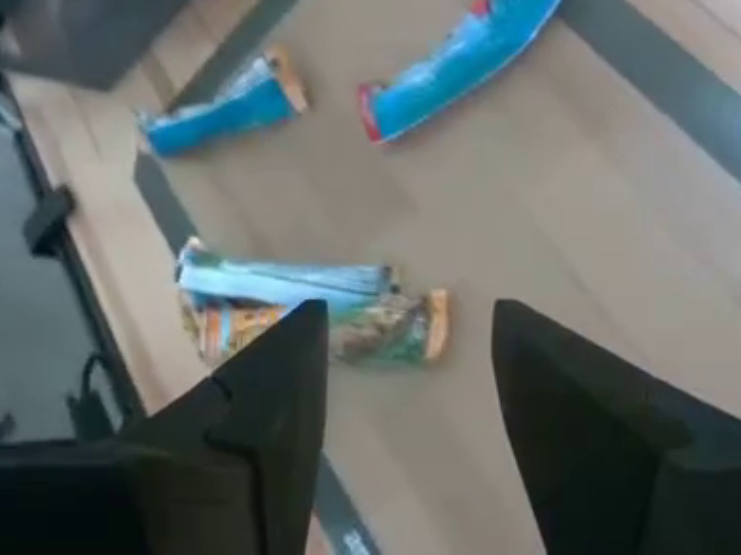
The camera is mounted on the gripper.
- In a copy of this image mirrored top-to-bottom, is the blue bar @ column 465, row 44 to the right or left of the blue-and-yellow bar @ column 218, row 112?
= right
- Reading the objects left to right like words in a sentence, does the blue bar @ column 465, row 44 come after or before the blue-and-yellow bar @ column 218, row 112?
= after
